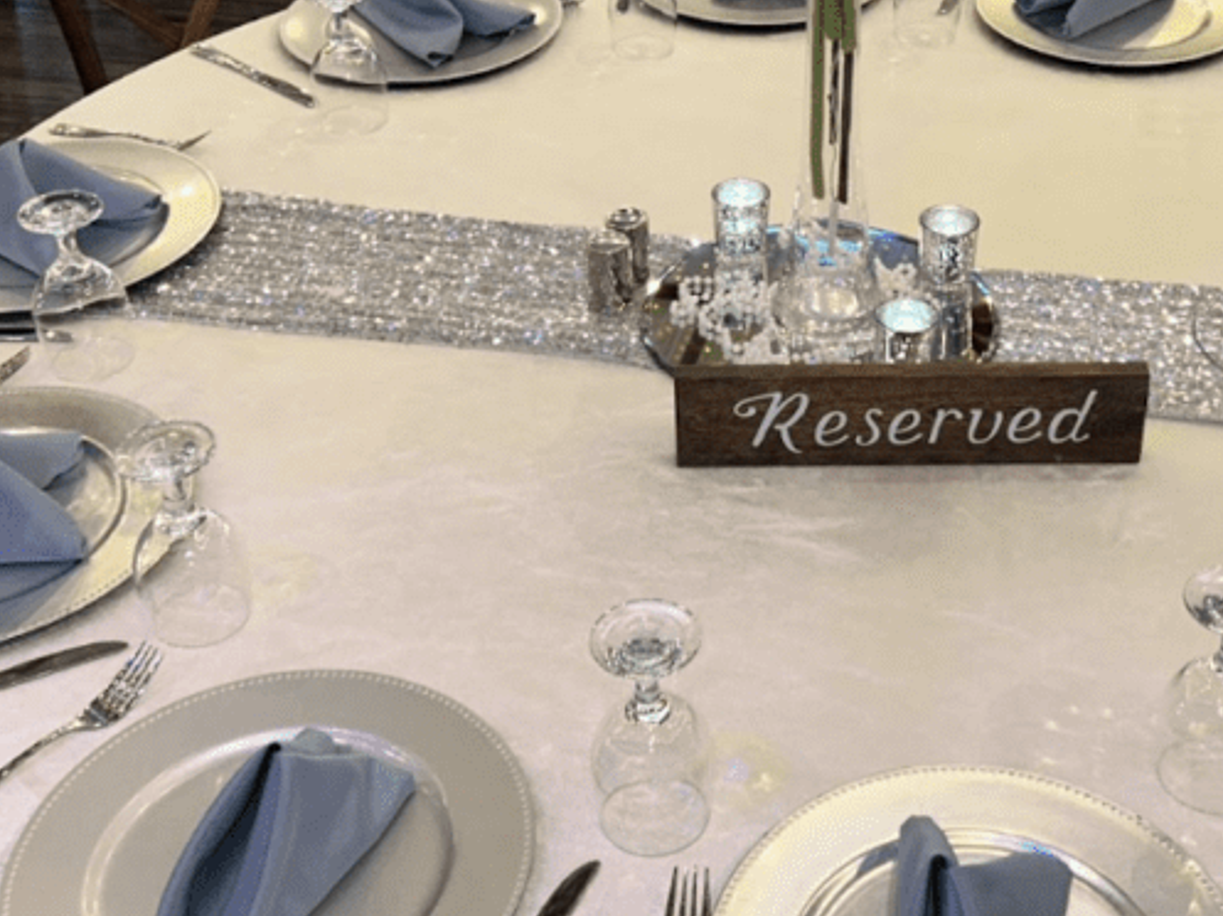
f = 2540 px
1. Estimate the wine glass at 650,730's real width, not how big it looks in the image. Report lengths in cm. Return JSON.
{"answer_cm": 6}
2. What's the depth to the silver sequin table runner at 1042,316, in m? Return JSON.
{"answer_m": 1.99}
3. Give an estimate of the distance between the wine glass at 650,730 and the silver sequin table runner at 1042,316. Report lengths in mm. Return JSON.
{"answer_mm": 578}
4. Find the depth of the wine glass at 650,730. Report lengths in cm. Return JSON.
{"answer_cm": 155}
